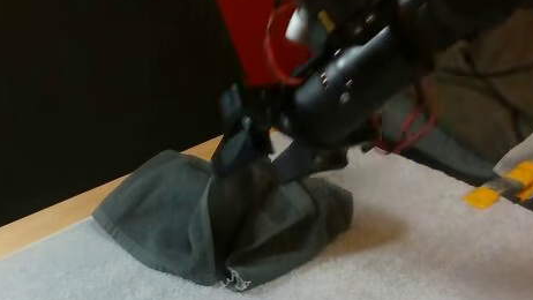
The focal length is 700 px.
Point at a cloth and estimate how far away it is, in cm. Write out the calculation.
Pixel: (239, 230)
Opposite edges: (102, 202), (334, 237)
Span in pixels = sqrt((334 - 102)^2 + (237 - 202)^2) = 235 px
True span: about 24.0 cm
Distance = focal length * true span / span in pixels = 700 * 24.0 / 235 = 71.5 cm
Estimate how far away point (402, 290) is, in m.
0.645
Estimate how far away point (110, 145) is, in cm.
95.9
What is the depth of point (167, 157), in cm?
76.6
